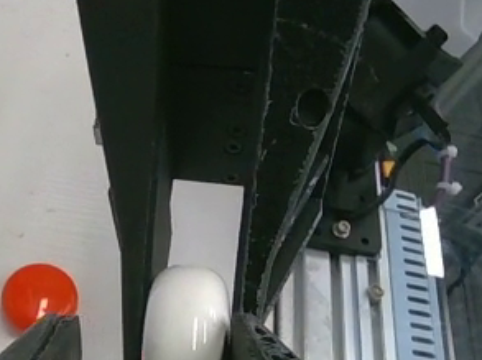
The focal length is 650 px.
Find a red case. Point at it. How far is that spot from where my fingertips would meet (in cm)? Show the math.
Where the fingertips would meet: pixel (152, 329), depth ≈ 14.9 cm
Red case: pixel (38, 295), depth ≈ 41.2 cm
Ahead = object depth - fingertip depth = 41.2 - 14.9 = 26.3 cm
Right of the fingertips ≈ -7.2 cm
Down from the fingertips ≈ 1.0 cm
Distance = sqrt(ahead^2 + right^2 + down^2) = sqrt(26.3^2 + (-7.2)^2 + 1.0^2) = 27.3 cm
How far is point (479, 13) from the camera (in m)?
0.393
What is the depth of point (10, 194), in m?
0.466
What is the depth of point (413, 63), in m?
0.408
